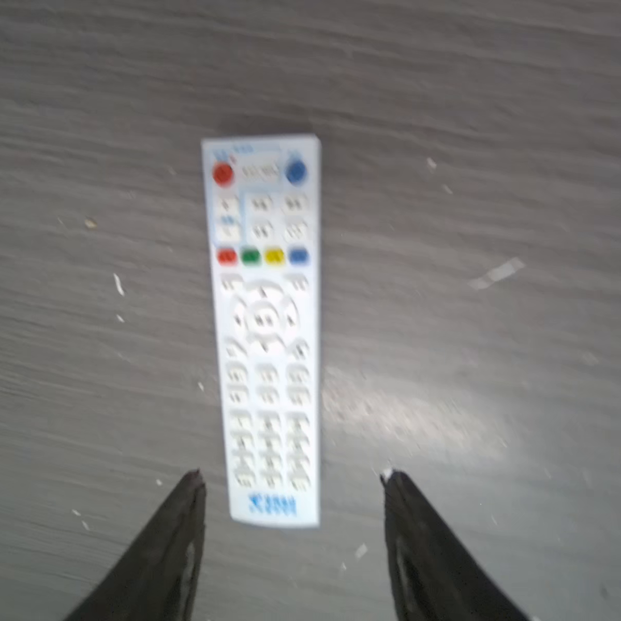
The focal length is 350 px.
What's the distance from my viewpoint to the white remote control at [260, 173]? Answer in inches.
Approximately 5.6 inches
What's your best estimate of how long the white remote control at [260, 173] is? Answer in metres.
Approximately 0.182 metres
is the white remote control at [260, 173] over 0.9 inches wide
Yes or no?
Yes
